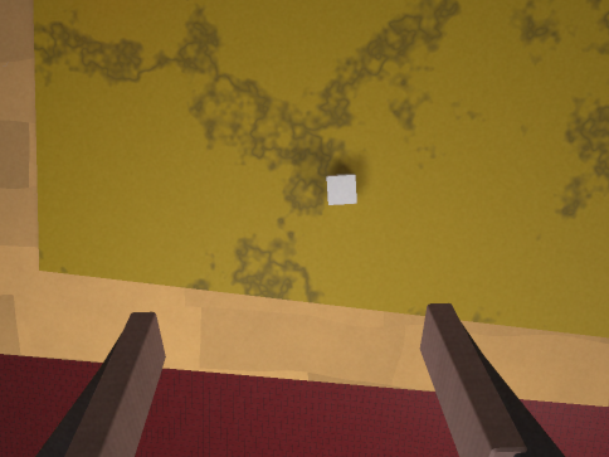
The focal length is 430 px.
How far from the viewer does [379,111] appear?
0.367 meters

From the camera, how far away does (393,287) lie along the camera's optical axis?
391mm

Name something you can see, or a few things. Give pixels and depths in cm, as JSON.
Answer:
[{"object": "block", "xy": [341, 189], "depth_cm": 35.7}]

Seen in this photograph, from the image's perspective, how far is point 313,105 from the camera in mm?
371

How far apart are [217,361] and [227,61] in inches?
10.93

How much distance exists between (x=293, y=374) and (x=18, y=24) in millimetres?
404

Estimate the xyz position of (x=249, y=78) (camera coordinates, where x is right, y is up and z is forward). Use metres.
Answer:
(-0.047, 0.128, 0.372)

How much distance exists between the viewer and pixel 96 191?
402 millimetres

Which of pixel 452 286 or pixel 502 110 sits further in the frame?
pixel 452 286

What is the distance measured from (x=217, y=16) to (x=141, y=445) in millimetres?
1249

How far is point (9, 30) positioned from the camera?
0.385 meters

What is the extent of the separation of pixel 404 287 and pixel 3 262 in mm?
388

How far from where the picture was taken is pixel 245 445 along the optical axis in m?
1.210

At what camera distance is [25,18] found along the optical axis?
15.02 inches

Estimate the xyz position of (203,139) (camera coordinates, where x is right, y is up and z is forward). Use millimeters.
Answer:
(-90, 79, 384)

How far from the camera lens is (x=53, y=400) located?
4.080 ft

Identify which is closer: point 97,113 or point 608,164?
point 608,164
